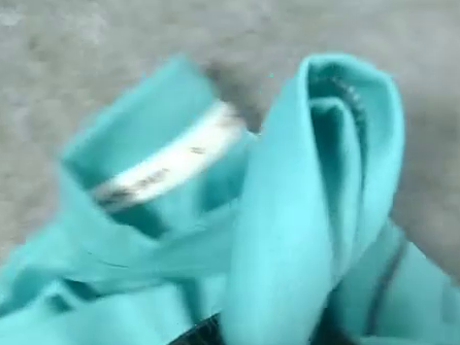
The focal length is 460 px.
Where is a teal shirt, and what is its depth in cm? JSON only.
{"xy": [72, 330], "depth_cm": 15.8}
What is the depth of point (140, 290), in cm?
15.9
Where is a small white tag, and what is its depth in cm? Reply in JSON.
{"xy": [209, 138], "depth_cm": 15.4}
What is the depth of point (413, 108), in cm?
17.9
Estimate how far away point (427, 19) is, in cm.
17.7
